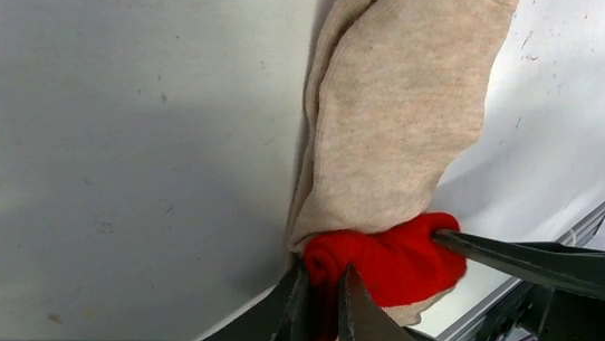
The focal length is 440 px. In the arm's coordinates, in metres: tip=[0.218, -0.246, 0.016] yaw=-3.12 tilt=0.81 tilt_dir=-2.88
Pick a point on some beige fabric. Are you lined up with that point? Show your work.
Beige fabric: pixel (414, 31)
Spot straight below the gripper: (305, 254)
Error right in the picture ≈ 0.039 m
Error up in the picture ≈ 0.070 m
Picture right, in the arm's axes = (cos(yaw), sin(yaw)) = (cos(-3.12), sin(-3.12)) = (-1.000, -0.022)
Picture up, in the arm's axes = (-sin(yaw), cos(yaw)) = (0.022, -1.000)
Move = error right × picture right + error up × picture up = 0.039 × (-1.000, -0.022) + 0.070 × (0.022, -1.000) = (-0.037, -0.071) m
New position = tip + move = (0.218, -0.246) + (-0.037, -0.071) = (0.181, -0.317) m
Distance to move = √((-0.037)² + (-0.071)²) = 0.080 m
Lined up (within 0.02 m)? 0.080 ≥ 0.02, so no
